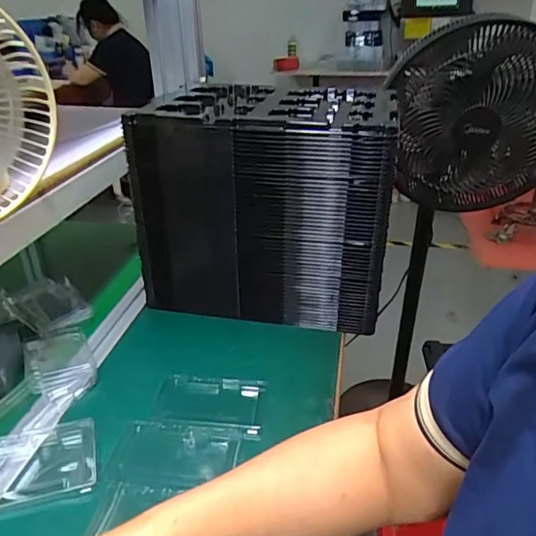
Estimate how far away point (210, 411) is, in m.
0.55
